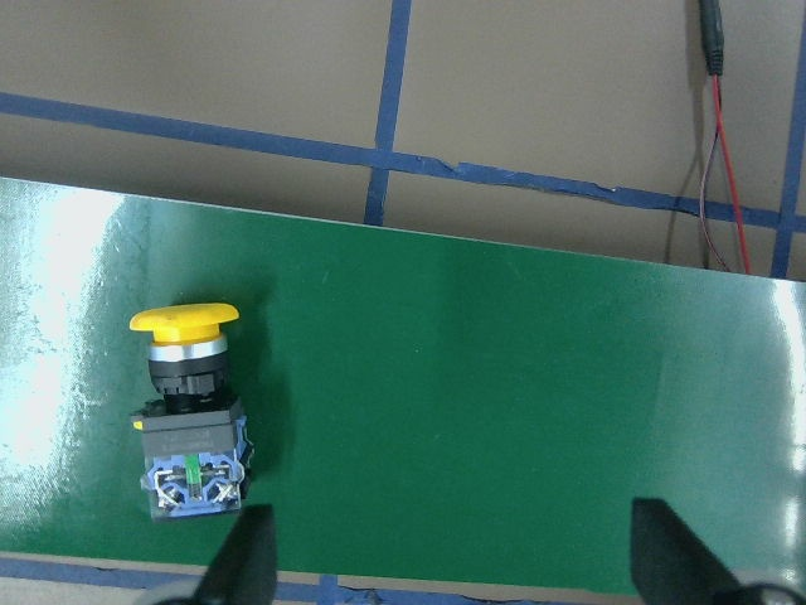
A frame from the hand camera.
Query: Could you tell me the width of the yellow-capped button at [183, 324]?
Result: 0.6 inches.
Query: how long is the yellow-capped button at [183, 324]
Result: 1.4 inches.
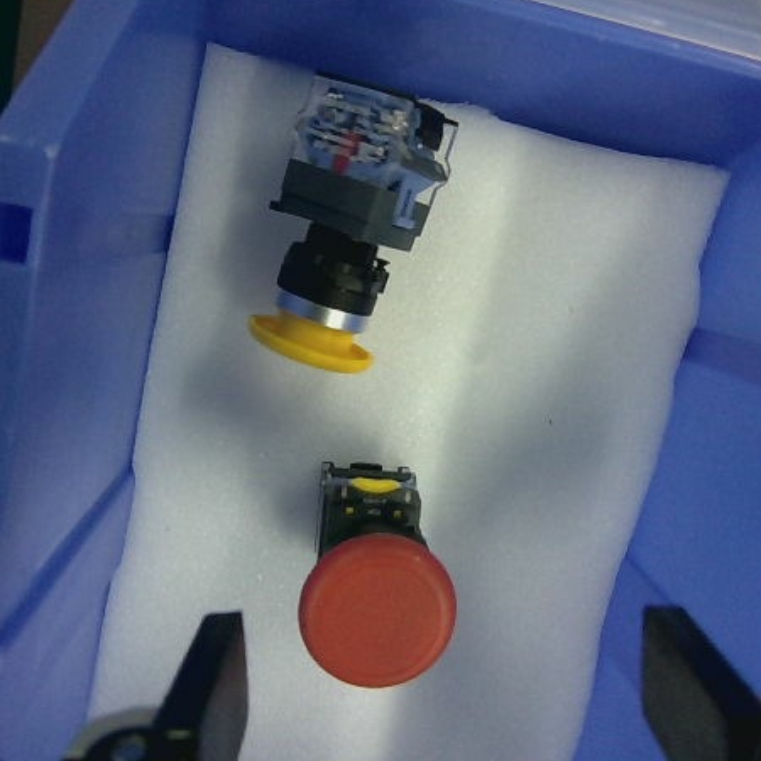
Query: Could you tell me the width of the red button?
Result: 1.5 inches.
